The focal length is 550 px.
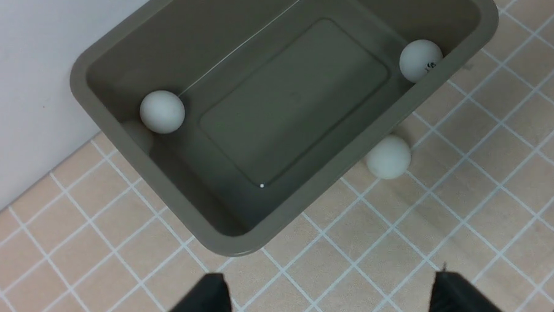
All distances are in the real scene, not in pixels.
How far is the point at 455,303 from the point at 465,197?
413 millimetres

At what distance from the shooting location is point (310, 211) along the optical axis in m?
0.49

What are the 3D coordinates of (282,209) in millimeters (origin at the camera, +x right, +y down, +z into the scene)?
(4, 39, 400)

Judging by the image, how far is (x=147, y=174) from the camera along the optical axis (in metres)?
0.42

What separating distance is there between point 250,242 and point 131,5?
9.20 inches

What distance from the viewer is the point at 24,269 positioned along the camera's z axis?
49.1 centimetres

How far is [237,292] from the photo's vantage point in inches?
18.31

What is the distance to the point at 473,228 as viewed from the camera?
475 mm

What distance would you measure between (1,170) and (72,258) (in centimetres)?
9.4

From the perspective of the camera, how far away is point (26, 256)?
0.49 meters

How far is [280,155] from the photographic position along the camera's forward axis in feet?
1.66

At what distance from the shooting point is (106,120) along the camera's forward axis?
441mm

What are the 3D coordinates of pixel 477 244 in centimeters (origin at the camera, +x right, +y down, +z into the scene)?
(17.3, 7.7, 46.9)

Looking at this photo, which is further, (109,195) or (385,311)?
(109,195)

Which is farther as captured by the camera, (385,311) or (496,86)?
(496,86)

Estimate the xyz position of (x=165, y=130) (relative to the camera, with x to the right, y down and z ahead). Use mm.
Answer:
(-101, -23, 514)

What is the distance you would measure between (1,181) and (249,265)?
22.4cm

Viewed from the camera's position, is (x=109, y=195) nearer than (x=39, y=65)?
No

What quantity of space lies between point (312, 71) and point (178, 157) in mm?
152

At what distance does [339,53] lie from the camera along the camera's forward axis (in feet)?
1.79

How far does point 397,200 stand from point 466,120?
102mm
